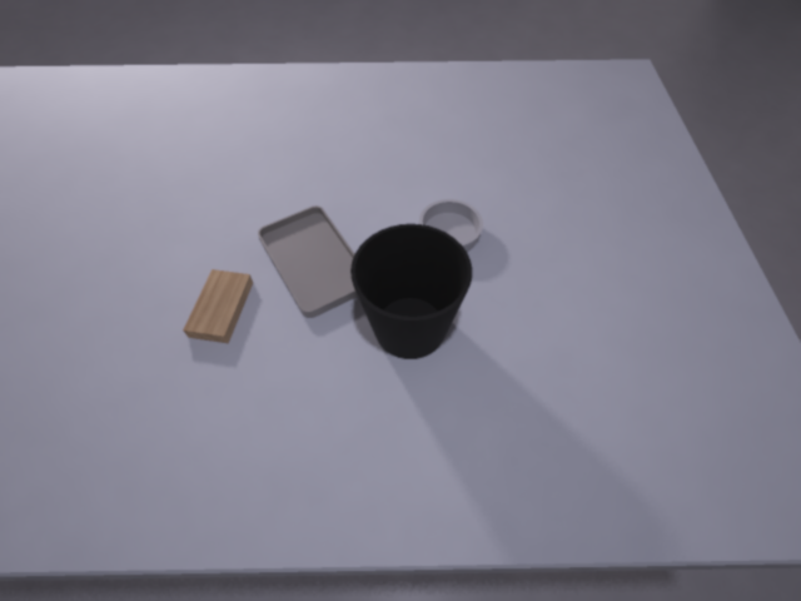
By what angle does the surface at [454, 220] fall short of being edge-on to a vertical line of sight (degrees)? 89 degrees
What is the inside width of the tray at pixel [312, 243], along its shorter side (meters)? 0.061 m
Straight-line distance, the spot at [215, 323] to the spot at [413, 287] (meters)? 0.160 m
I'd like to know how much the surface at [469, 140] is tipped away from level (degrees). 0 degrees
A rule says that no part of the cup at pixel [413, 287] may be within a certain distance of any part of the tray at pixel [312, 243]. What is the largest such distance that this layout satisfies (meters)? 0.020 m
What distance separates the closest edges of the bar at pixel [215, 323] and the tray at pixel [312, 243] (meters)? 0.022 m
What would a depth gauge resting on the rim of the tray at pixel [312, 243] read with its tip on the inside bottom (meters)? 0.008 m
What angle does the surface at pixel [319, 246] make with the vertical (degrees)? 90 degrees
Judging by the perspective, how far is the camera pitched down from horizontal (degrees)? 56 degrees
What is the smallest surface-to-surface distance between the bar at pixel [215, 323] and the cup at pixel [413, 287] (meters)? 0.108 m
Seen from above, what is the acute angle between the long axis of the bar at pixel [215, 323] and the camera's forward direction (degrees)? 10 degrees
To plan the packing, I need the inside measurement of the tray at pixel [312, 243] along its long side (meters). 0.103 m
